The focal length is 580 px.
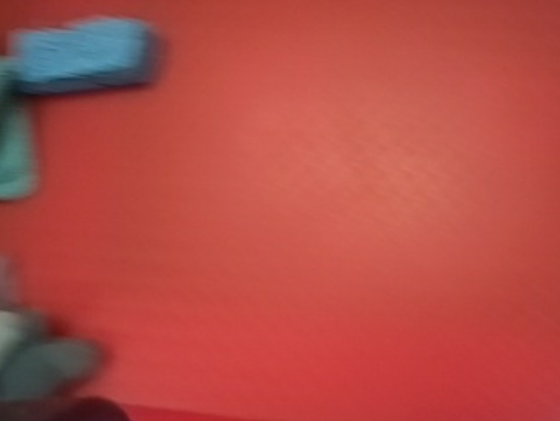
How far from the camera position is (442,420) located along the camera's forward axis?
10.18 inches

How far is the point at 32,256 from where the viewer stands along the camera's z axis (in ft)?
1.008

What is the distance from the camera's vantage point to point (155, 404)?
0.283 metres

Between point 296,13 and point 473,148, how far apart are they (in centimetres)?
11.5

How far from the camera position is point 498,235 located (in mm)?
267

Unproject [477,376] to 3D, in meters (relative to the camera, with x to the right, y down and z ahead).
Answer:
(0.092, 0.078, 0.259)

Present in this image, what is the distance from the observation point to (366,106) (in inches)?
11.27

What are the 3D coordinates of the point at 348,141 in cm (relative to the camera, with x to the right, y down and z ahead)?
(3.4, -3.4, 28.6)

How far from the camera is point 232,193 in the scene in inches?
11.53

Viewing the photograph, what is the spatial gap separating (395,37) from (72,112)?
0.567 ft

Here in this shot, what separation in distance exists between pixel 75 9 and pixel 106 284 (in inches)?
5.93

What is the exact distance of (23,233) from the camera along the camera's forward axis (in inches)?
12.19

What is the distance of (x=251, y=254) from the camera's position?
0.943 feet

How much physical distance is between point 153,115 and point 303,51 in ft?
0.275

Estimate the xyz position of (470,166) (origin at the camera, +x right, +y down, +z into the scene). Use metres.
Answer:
(0.092, -0.022, 0.273)

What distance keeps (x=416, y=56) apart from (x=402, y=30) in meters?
0.016

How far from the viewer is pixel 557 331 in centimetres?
25.5

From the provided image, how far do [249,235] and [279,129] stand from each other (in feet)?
0.182
